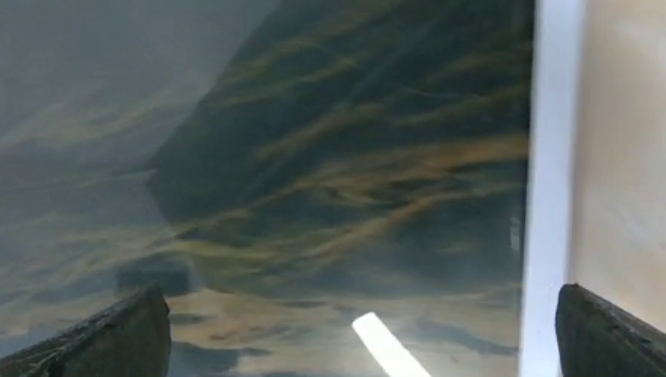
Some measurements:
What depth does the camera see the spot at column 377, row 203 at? About 0.227 m.
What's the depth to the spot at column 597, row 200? Close to 0.193 m.
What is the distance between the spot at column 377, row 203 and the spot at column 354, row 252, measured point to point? Approximately 0.021 m.
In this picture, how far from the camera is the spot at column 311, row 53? Estimated at 0.232 m.
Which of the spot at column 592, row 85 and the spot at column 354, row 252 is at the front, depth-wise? The closer one is the spot at column 592, row 85.
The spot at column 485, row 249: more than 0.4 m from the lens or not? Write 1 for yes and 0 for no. 0
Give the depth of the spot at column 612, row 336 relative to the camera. The spot at column 612, row 336 sits about 0.109 m away.
